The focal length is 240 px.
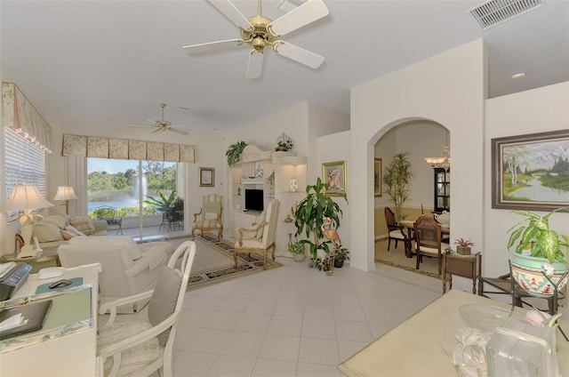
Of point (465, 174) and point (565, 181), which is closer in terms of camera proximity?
point (565, 181)

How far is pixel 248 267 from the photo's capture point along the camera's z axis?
419cm

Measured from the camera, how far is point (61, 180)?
5.64 m

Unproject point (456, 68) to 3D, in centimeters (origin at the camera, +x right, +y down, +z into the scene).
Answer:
(207, -145, 292)

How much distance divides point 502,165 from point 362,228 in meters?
1.96

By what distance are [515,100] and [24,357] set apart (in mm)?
4087

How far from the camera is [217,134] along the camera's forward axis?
7.63 m

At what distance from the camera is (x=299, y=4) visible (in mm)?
2188

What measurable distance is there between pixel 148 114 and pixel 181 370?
5294 mm

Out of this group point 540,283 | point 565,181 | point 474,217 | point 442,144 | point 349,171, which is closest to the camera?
point 540,283

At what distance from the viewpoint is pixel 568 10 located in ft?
7.61

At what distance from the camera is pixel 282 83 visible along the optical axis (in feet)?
12.7

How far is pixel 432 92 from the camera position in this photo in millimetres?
3148

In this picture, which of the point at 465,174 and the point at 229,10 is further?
the point at 465,174

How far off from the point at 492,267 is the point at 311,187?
2.53 metres

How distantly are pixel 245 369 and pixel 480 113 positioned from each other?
3.49 metres

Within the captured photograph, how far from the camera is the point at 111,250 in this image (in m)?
2.35

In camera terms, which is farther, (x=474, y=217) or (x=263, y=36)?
(x=474, y=217)

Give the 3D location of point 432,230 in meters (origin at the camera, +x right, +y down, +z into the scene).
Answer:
(2.29, 0.65, 3.76)

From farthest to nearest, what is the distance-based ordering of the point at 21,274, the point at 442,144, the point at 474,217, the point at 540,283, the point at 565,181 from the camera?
the point at 442,144
the point at 474,217
the point at 565,181
the point at 21,274
the point at 540,283

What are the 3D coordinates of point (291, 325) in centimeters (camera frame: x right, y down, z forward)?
(7, 139, 246)

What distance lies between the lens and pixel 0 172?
295 centimetres

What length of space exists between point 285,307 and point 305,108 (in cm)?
356
